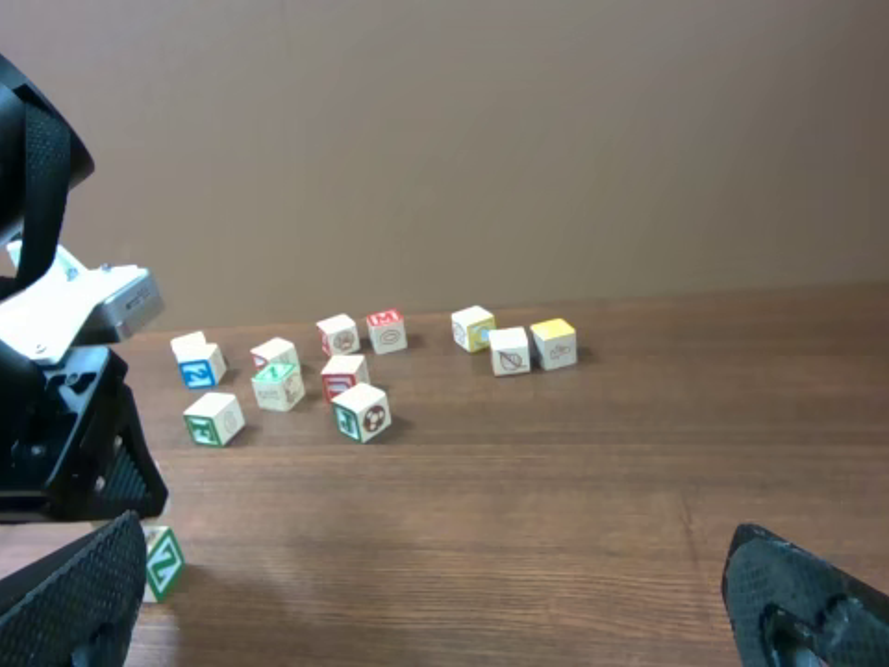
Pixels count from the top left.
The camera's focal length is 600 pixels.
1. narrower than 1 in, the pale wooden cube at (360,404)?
nope
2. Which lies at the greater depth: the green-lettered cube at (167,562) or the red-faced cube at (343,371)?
The red-faced cube lies farther out.
